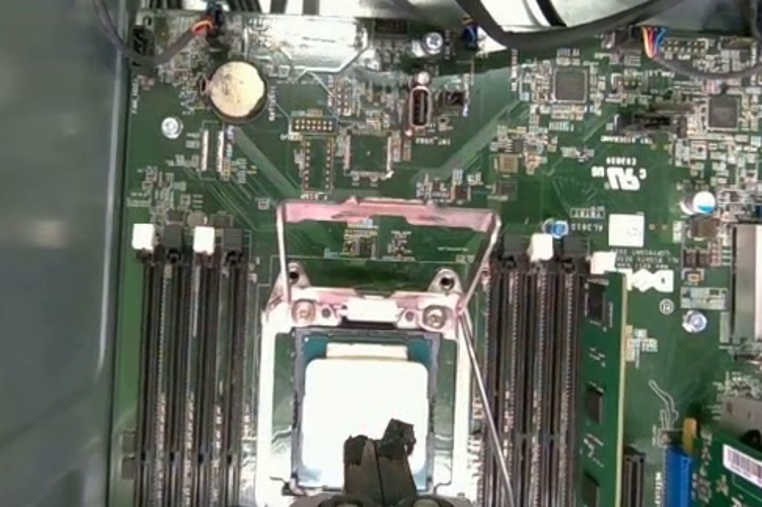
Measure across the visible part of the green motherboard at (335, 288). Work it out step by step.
True size ≈ 22.7 cm
Edges: (120, 283), (733, 299)
Apparent size = √((733 - 120)² + (299 - 283)²) = 613 px
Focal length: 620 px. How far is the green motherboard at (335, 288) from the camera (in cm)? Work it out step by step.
Depth = focal length · true size / apparent size = 620 · 22.7 / 613 = 23.0 cm
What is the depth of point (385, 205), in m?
0.228
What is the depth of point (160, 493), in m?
0.221
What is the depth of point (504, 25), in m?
0.246
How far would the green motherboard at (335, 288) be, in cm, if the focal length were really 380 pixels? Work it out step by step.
Depth = focal length · true size / apparent size = 380 · 22.7 / 613 = 14.1 cm
